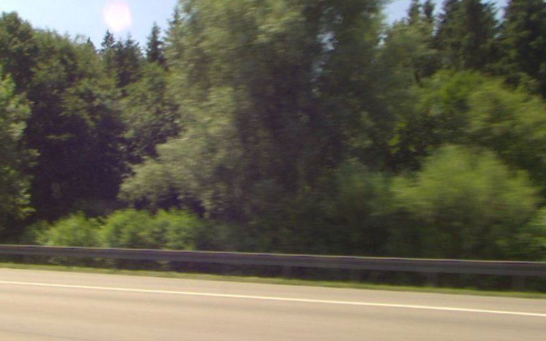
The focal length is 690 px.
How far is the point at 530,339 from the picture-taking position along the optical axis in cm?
912

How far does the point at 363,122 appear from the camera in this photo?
33.3 metres

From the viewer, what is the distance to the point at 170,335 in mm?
8633

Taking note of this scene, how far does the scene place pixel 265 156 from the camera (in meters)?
27.6

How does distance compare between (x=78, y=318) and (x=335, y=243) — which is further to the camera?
(x=335, y=243)

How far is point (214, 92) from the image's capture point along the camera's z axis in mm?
26846

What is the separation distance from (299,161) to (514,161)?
7.68 metres

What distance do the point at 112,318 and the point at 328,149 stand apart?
70.3ft

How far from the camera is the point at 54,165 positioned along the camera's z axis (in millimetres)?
48951

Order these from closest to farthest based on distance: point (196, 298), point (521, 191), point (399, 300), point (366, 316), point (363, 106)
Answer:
point (366, 316) < point (196, 298) < point (399, 300) < point (521, 191) < point (363, 106)

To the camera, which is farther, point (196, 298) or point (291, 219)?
point (291, 219)

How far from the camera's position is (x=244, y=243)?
25750 mm

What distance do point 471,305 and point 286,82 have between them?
15700 millimetres

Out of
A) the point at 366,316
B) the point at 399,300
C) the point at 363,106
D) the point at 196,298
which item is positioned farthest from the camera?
the point at 363,106

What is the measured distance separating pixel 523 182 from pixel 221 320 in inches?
780

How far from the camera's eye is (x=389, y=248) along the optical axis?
78.4ft

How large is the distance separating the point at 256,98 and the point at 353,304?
15166mm

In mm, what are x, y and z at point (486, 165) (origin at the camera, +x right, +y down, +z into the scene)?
(6471, -127, 22346)

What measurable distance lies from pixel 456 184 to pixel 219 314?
1322cm

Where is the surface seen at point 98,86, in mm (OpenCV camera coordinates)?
(-12853, -5921, 49504)

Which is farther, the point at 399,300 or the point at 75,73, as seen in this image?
the point at 75,73

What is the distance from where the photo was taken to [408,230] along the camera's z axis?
2390 cm

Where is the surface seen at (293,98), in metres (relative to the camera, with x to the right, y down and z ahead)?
(0.80, -2.92, 29.85)
